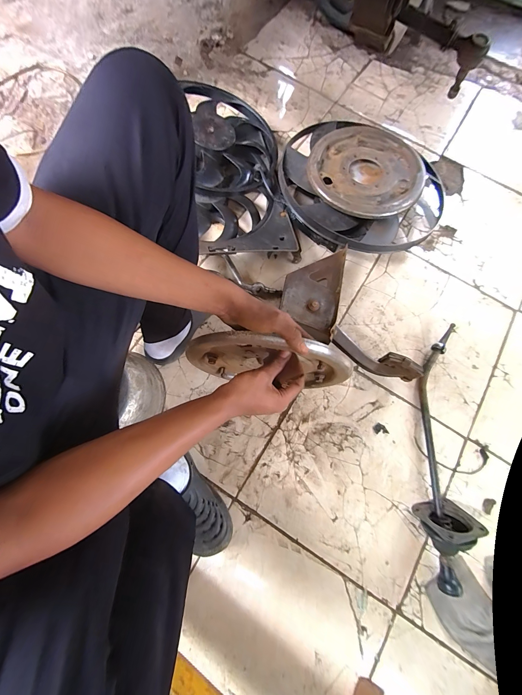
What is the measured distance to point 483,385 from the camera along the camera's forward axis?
663mm

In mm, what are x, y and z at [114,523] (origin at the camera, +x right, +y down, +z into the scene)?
(-194, 233, 362)

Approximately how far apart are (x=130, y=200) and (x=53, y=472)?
1.082 feet

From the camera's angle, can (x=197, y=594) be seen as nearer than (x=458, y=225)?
Yes

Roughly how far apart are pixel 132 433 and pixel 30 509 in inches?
4.29

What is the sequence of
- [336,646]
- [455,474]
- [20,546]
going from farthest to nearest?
1. [455,474]
2. [336,646]
3. [20,546]

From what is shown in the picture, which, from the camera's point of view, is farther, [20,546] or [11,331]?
[11,331]

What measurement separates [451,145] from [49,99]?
1226 mm

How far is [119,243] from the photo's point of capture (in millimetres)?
313

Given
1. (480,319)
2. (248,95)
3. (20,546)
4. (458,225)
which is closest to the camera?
(20,546)

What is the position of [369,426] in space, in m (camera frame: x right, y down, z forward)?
(0.254, 0.185, 0.642)

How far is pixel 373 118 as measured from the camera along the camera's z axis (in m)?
0.87

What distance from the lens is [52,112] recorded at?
0.83 m

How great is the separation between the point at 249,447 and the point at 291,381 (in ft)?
0.93

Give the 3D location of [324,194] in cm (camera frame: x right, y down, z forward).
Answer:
(15.5, -37.8, 67.4)

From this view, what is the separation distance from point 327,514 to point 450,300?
619 millimetres

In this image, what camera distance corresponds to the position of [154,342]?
1.902 ft

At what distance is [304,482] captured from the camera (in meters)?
0.60

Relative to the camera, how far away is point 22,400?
28.0cm

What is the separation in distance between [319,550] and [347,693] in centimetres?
22.6

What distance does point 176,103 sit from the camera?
1.128ft

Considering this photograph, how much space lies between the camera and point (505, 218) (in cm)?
78.7

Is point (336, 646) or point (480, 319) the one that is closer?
point (336, 646)
